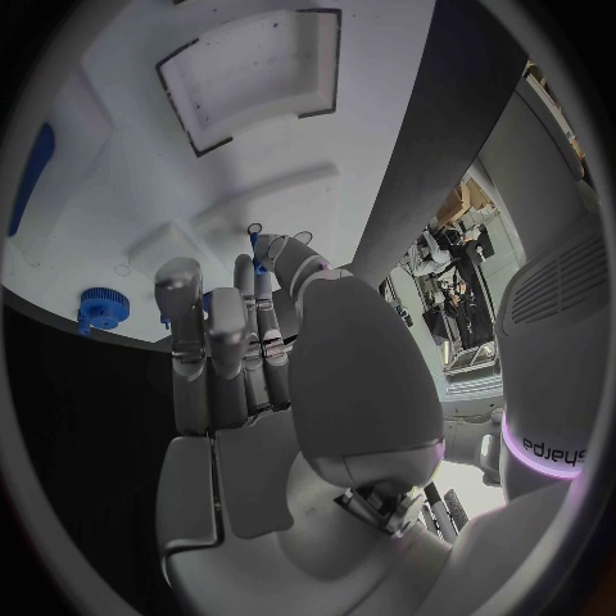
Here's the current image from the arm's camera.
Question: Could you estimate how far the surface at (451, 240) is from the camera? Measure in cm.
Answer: Maybe 171 cm.

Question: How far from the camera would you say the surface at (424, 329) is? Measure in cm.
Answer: I'd estimate 274 cm.

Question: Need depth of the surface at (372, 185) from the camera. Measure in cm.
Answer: 14 cm or so.

